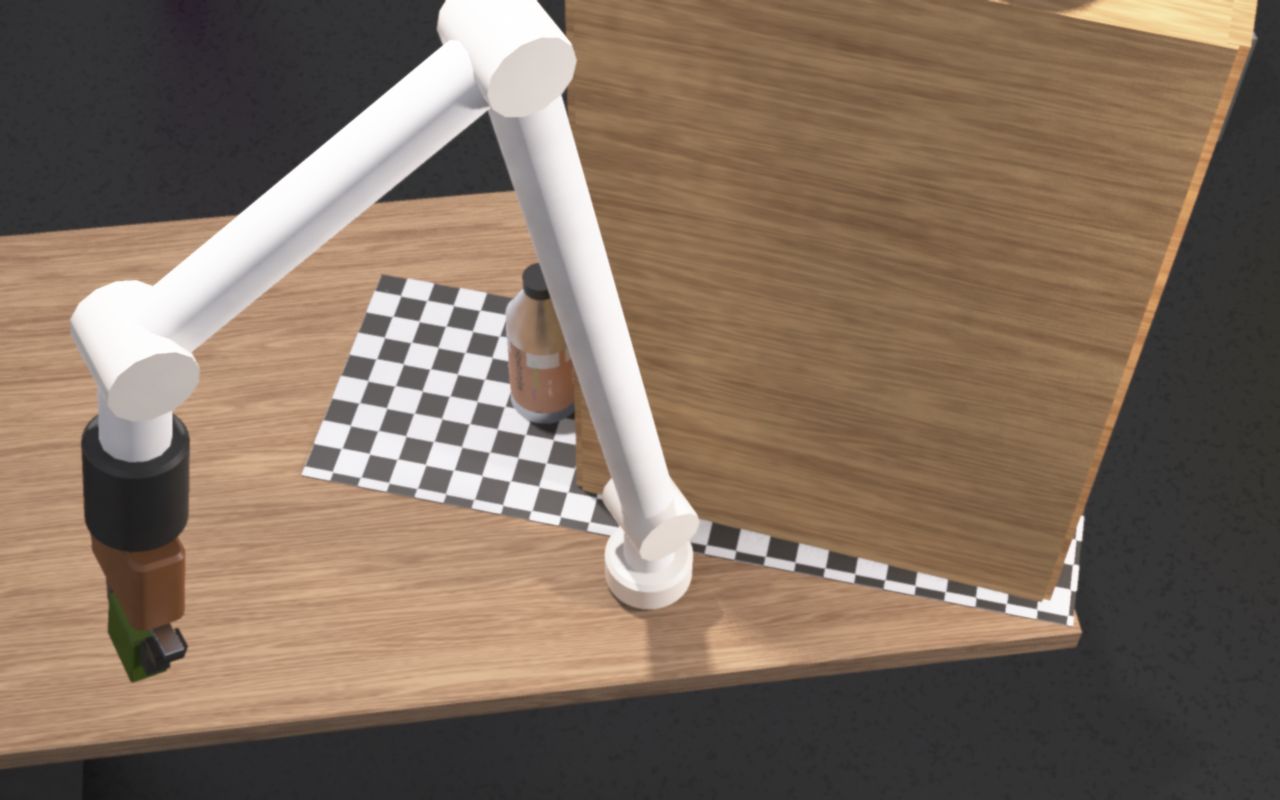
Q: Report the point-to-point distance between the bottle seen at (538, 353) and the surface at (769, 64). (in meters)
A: Around 0.47 m, point to point.
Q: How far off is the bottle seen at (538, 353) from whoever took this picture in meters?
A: I'd estimate 1.61 m.
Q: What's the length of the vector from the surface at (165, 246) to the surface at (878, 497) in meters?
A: About 0.73 m apart.
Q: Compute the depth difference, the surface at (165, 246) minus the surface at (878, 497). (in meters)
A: 0.27 m.
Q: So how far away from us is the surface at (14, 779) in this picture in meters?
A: I'd say 2.09 m.
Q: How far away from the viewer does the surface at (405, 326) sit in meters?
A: Somewhere near 1.75 m.
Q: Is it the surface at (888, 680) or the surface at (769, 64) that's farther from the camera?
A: The surface at (888, 680) is farther.
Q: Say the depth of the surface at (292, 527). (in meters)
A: Somewhere near 1.62 m.
